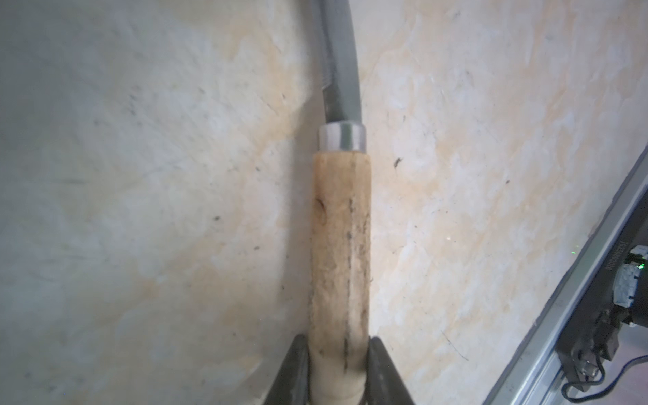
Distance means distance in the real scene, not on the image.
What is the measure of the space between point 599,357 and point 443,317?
18.8 centimetres

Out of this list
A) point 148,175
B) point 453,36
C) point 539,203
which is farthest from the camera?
point 539,203

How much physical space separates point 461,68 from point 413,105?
0.113 ft

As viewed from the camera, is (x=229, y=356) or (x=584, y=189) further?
(x=584, y=189)

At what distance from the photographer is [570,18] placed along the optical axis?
0.14 metres

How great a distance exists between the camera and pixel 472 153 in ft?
0.39

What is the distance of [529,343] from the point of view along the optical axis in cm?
17.7

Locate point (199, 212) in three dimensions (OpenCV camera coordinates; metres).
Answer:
(-0.039, 0.003, 0.073)

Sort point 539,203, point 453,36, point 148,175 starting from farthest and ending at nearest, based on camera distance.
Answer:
point 539,203 → point 453,36 → point 148,175

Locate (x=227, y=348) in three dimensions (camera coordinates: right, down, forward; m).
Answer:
(-0.034, 0.049, 0.080)

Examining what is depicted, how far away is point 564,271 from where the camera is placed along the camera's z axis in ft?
0.58

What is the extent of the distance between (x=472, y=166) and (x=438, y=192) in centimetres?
2.7

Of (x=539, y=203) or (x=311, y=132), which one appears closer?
(x=311, y=132)

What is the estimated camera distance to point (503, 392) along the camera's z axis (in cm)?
16.5

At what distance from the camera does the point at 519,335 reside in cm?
15.9

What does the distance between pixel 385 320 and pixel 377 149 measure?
0.248 feet

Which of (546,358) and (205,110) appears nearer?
(205,110)

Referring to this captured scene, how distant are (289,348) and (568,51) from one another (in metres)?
0.23

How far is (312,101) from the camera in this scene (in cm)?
8.4

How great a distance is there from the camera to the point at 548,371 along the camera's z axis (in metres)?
0.18

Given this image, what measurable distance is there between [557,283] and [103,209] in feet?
0.91

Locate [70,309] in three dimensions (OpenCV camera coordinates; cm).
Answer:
(-6.9, 2.7, 6.3)

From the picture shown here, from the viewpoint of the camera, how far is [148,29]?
0.07m
